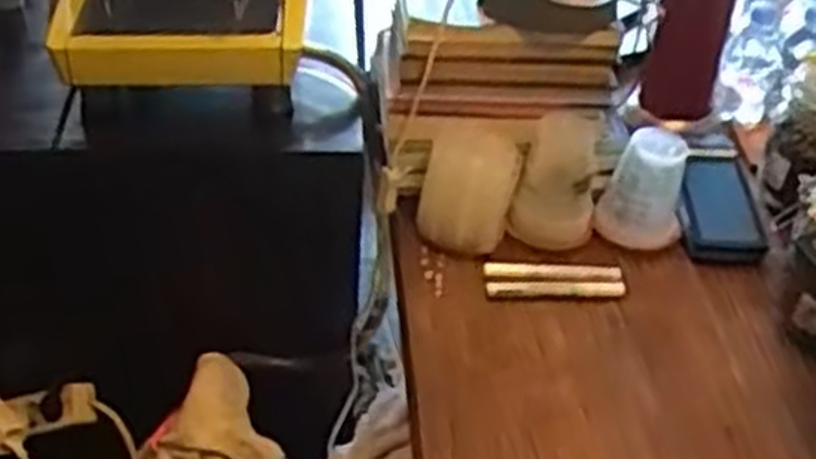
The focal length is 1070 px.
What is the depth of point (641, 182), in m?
1.137
